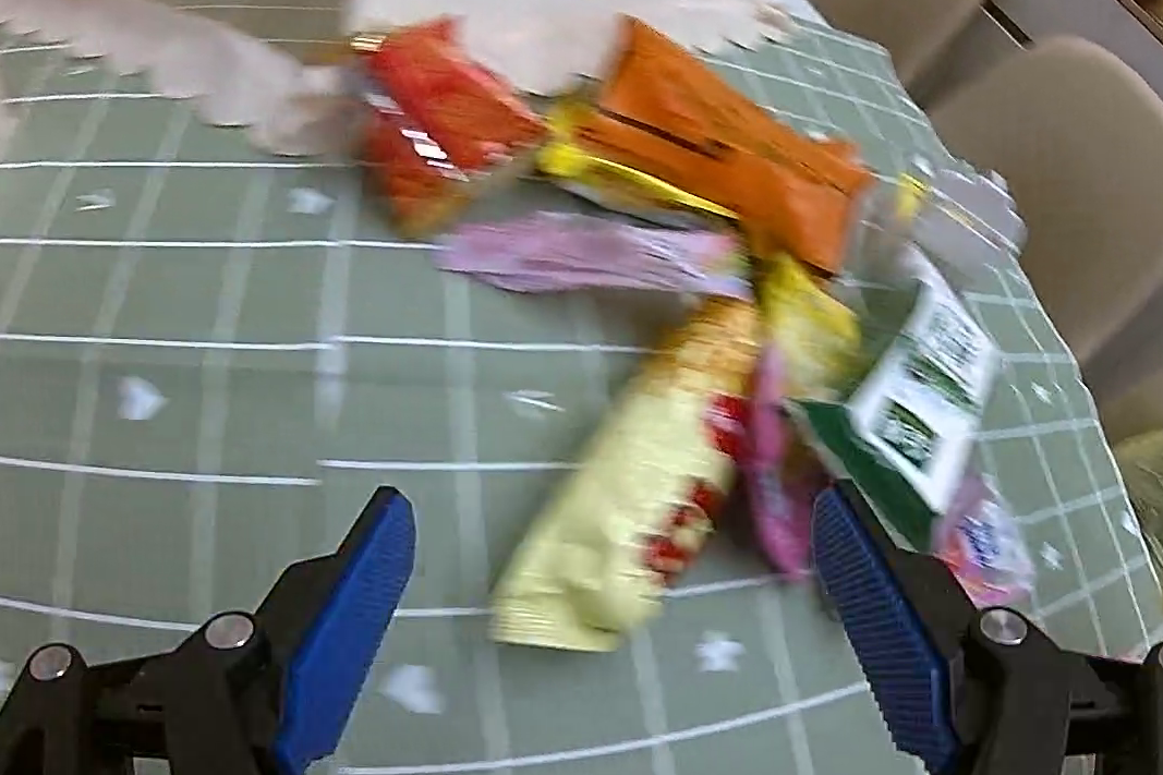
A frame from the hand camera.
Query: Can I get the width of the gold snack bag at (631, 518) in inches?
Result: About 1.8 in across.
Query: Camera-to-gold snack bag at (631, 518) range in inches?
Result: About 7.6 in from the camera.
